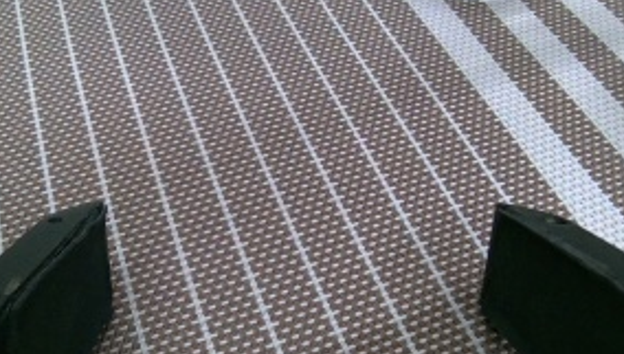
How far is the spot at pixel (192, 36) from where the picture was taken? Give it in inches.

5.4 inches.

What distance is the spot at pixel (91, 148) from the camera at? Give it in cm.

11.4 centimetres.

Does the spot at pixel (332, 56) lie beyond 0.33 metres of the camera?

No.

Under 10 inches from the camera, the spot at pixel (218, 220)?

Yes.

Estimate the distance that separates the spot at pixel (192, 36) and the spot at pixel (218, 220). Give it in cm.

6.1 centimetres.

